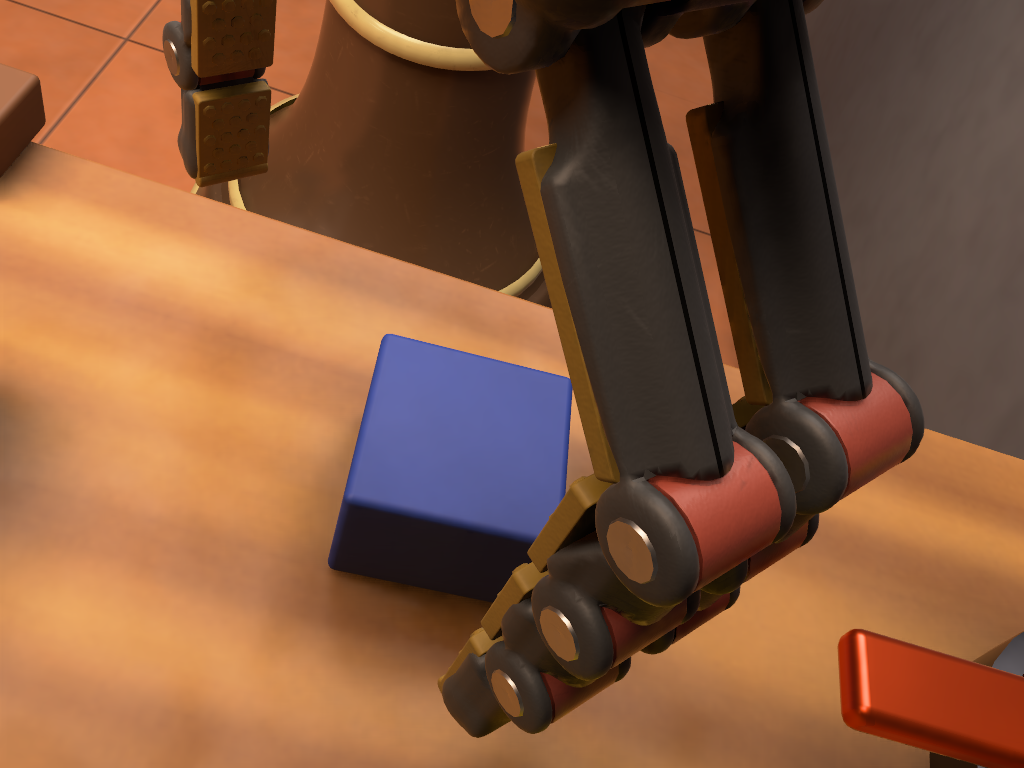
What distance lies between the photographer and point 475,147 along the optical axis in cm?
105.5

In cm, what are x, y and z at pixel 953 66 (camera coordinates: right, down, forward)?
(52.3, -37.6, 111.2)

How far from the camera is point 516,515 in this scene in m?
0.20

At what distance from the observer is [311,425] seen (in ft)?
0.80

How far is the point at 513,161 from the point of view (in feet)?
3.71

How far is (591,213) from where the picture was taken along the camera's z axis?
97mm

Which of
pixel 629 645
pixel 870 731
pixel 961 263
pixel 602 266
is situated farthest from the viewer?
pixel 961 263

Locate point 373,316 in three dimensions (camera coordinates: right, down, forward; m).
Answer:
(-0.040, -0.019, 0.270)

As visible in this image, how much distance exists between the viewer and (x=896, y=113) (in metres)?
1.23

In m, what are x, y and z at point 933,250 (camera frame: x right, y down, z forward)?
(0.460, -0.146, 1.025)

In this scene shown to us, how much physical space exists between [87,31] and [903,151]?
131.7 centimetres

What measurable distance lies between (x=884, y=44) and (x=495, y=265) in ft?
2.21

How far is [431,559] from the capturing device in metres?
0.21

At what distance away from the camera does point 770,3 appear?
10.6 cm

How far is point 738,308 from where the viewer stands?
0.12 m

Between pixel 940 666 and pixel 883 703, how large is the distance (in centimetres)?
1.8

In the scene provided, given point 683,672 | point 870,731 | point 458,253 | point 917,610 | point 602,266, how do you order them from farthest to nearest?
point 458,253 → point 917,610 → point 683,672 → point 870,731 → point 602,266

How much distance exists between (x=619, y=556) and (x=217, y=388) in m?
0.16

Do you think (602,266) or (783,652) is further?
(783,652)

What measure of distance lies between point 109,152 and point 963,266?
1.21 meters

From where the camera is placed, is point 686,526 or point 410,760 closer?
point 686,526

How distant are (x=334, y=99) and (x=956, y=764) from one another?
95.0 cm

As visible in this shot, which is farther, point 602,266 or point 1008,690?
point 1008,690
